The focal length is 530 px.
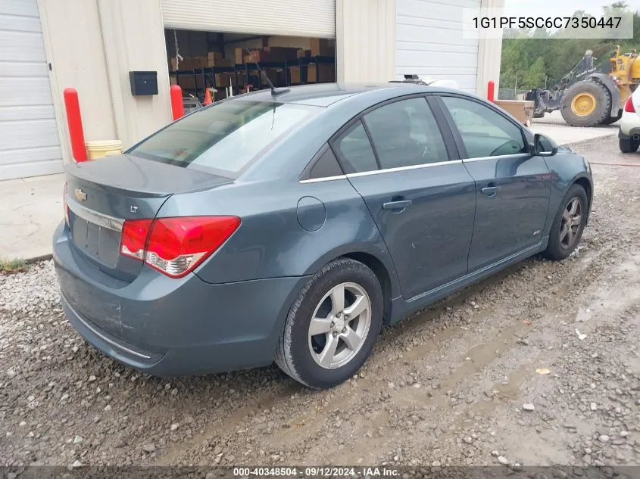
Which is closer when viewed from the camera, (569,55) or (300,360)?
(300,360)

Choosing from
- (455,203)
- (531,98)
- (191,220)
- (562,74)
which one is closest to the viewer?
(191,220)

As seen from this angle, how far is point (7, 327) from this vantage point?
361 cm

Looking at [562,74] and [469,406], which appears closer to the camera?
[469,406]

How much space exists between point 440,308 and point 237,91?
1186 cm

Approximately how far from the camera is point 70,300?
9.40ft

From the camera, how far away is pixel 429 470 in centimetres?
234

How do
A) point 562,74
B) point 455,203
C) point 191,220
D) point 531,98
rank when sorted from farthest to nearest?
point 562,74 > point 531,98 > point 455,203 > point 191,220

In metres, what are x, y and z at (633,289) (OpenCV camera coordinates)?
(2.45, 0.39, 4.12)

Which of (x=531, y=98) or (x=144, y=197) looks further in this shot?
(x=531, y=98)

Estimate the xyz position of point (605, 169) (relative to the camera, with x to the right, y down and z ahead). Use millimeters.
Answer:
(4947, -1207, 9141)

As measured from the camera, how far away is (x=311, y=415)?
8.95 feet

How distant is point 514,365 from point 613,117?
15.8m

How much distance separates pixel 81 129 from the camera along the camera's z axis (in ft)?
24.8

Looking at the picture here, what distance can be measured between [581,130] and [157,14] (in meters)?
12.6

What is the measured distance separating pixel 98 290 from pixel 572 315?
312 centimetres

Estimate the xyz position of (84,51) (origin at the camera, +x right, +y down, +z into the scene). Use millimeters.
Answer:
(-3465, -2774, 7762)

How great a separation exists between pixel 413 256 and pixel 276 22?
8232mm

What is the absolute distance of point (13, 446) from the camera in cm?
253

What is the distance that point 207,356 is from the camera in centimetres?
245

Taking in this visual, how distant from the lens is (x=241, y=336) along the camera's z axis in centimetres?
247

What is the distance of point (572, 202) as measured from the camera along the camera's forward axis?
15.2ft

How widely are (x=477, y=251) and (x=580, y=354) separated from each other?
0.90m
